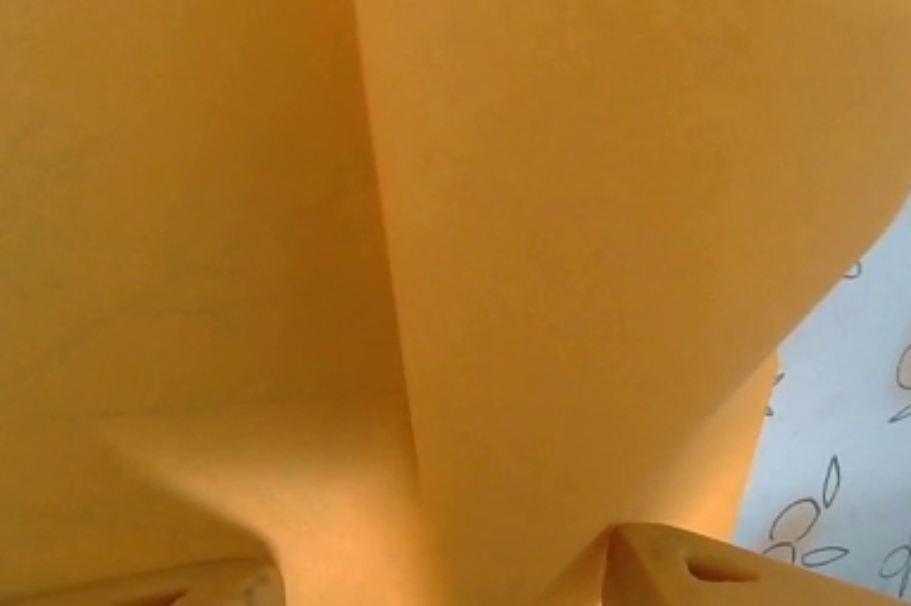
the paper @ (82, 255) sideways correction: 1.0 in to the left
